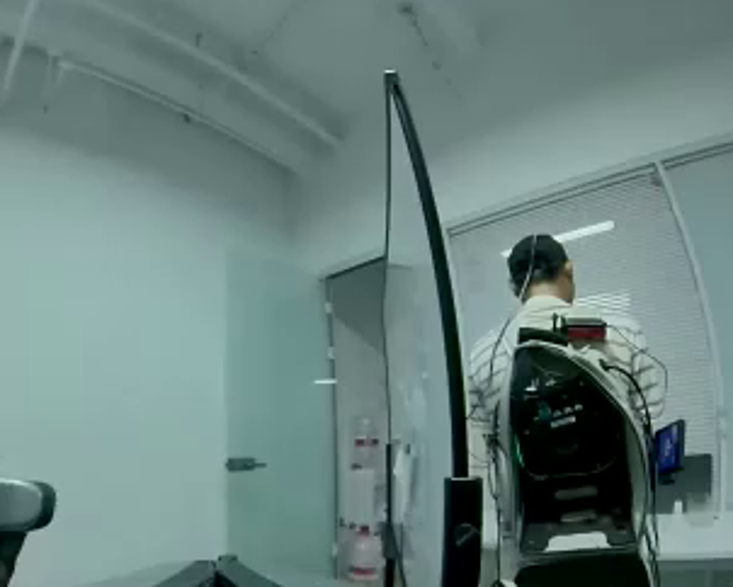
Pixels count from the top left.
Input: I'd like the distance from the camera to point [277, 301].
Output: 245.7 centimeters
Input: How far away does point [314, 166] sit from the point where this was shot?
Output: 308.9 centimeters
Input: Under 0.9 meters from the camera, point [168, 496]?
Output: No
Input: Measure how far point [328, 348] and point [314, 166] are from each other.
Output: 151.2 centimeters
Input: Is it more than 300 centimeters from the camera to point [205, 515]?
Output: No
